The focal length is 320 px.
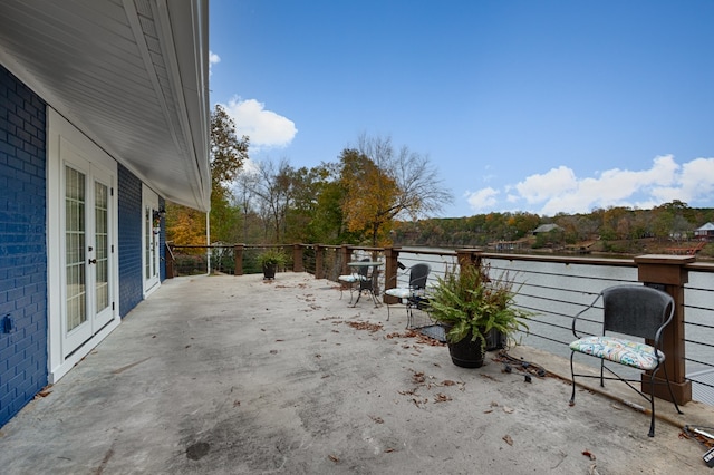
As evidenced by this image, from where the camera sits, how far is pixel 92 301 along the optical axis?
355cm

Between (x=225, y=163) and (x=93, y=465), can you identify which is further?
(x=225, y=163)

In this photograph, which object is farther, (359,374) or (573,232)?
(573,232)

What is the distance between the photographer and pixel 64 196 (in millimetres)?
2857

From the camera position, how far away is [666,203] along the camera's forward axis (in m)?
5.51

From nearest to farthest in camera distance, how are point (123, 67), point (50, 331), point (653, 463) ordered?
point (653, 463)
point (123, 67)
point (50, 331)

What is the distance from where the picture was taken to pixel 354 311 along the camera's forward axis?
5.07 metres

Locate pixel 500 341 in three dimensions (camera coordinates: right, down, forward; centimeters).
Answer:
(146, 106, 329)

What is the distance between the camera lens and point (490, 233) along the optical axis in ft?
19.4

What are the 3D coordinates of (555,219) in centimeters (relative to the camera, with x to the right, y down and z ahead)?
(395, -37, 644)

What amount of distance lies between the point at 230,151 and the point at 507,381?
15.3 meters

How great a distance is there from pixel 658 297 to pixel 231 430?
286 cm

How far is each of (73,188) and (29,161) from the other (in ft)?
3.04

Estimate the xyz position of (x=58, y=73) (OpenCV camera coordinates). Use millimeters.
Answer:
(-1981, -1092, 2145)

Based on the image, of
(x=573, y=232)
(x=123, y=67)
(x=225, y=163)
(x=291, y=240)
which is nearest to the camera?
(x=123, y=67)

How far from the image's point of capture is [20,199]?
7.25 ft

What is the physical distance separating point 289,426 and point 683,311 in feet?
8.91

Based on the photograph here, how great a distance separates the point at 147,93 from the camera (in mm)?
2248

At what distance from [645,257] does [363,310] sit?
3.59 metres

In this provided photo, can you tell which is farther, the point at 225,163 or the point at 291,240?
the point at 291,240

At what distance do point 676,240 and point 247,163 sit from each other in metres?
19.4

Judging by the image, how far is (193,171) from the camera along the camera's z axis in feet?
15.9

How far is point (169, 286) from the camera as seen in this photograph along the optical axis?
8.01m
